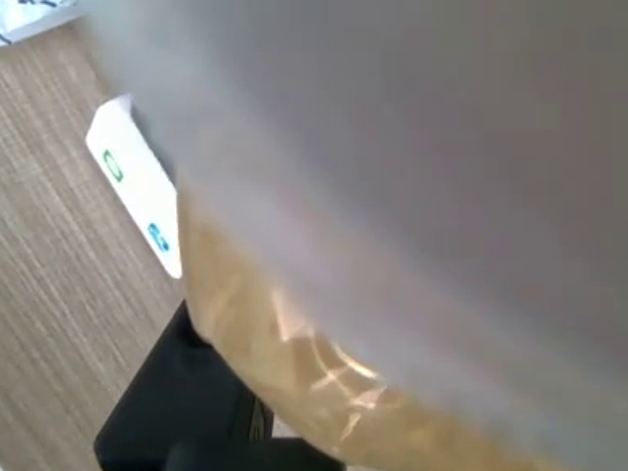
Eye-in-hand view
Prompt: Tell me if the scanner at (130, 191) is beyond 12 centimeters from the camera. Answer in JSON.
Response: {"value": true}

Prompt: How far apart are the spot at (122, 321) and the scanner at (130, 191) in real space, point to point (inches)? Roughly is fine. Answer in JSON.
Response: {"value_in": 3}

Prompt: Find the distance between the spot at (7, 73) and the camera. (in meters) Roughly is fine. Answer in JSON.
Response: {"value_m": 0.30}

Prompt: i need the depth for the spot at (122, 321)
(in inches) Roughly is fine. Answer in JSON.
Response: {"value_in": 12}

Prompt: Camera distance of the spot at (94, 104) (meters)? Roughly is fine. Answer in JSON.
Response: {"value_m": 0.31}

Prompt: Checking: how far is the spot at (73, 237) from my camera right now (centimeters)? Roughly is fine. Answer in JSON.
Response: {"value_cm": 29}

